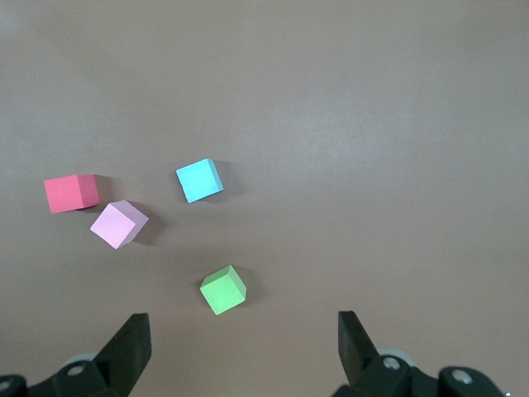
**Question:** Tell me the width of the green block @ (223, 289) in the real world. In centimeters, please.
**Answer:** 7.3 centimetres

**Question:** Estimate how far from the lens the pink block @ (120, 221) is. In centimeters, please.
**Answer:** 55.7 centimetres

